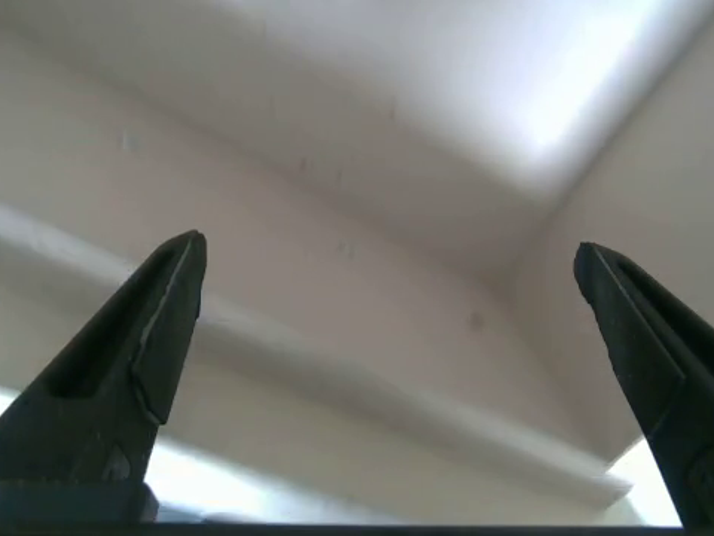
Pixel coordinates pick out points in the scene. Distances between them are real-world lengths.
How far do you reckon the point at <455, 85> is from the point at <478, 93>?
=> 0.014 metres
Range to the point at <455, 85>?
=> 0.266 metres
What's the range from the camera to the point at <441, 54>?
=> 0.258 metres
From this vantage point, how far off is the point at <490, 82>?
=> 0.265 metres
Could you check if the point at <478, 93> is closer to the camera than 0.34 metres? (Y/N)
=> Y
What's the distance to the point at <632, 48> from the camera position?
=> 0.250 metres
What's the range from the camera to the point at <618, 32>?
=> 0.247 metres
